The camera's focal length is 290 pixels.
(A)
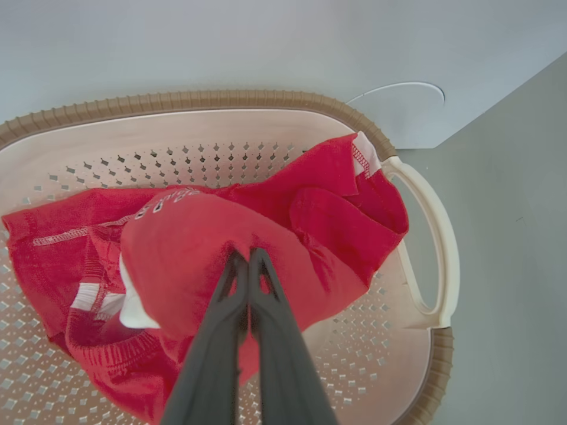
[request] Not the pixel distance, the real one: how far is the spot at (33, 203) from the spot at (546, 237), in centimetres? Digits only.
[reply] 54.8
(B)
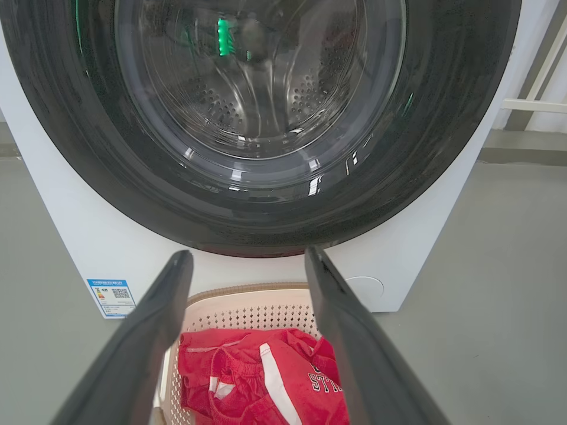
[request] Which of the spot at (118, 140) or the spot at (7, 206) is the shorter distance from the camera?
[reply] spot at (118, 140)
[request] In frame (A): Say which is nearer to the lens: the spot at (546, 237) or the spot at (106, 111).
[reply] spot at (106, 111)
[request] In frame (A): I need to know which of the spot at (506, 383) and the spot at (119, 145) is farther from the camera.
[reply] spot at (506, 383)
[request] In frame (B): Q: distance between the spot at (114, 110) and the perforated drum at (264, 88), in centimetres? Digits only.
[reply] 16.5
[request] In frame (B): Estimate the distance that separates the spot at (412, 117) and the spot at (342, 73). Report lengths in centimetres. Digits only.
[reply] 8.7
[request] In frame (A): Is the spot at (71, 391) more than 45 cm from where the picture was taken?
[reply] No
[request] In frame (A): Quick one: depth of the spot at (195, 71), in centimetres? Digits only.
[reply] 18.1
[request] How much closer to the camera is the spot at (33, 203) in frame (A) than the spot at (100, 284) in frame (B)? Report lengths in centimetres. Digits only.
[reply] 24.9
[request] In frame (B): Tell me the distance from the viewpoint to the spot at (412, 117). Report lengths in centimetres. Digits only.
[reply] 31.6
